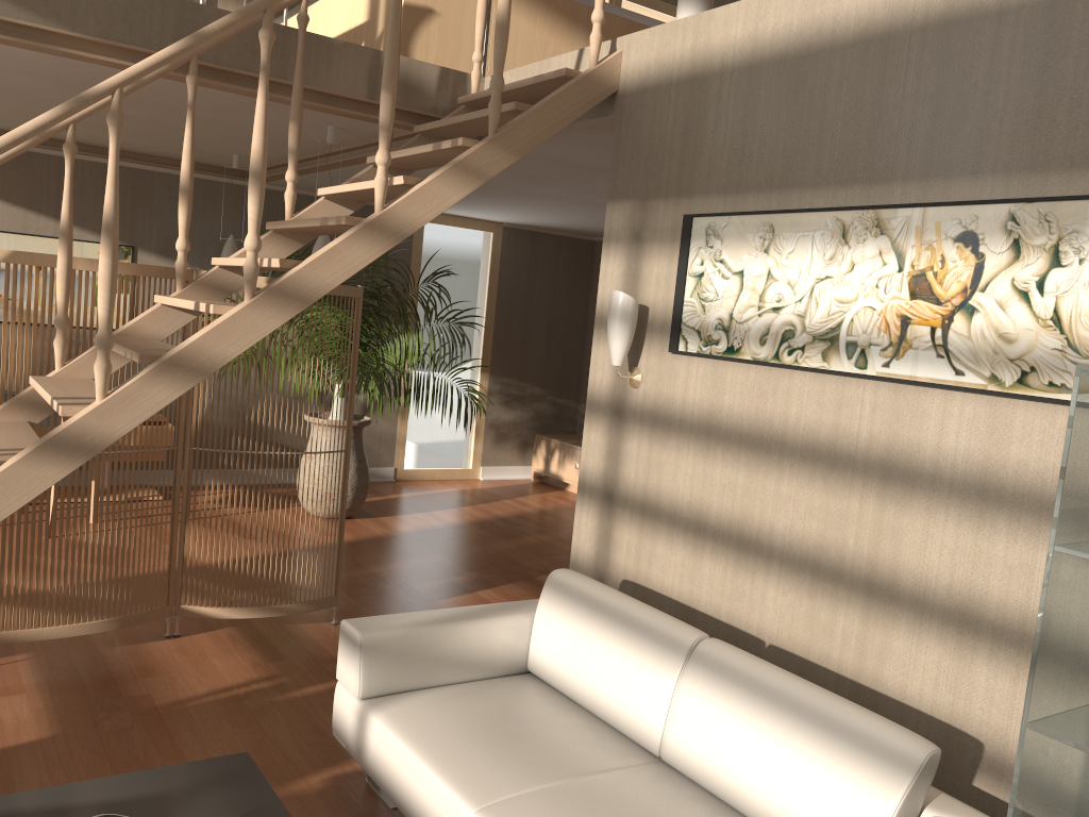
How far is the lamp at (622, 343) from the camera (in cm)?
349.1
